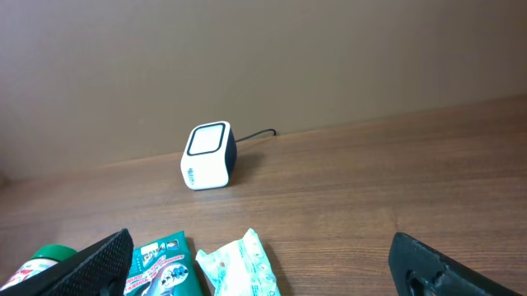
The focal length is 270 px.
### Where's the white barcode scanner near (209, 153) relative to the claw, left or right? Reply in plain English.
To grasp the white barcode scanner near (209, 153), the jaws have to slide left.

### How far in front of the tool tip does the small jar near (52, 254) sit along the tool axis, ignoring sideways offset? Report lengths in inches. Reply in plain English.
The approach depth from the fingertips to the small jar near (52, 254) is about 7.0 inches.

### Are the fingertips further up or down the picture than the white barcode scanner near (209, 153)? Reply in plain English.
The fingertips are further down in the picture.

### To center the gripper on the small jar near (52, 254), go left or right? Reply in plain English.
To center on the small jar near (52, 254), the arm must translate left.

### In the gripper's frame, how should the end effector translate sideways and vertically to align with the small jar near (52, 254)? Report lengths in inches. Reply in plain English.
The in-plane displacement from the gripper axis to the small jar near (52, 254) amounts to 10.6 inches left and 7.7 inches down.

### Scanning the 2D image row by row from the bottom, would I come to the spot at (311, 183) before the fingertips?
No.

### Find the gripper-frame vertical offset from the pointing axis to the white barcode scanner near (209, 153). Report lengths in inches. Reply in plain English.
For the arm to point straight at the white barcode scanner near (209, 153), its up/down shift in the end effector's frame is 5.6 inches down.

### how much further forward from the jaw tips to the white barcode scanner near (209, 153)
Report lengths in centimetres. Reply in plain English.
Along where the gripper points, the separation between its tips and the white barcode scanner near (209, 153) is 36.8 centimetres.

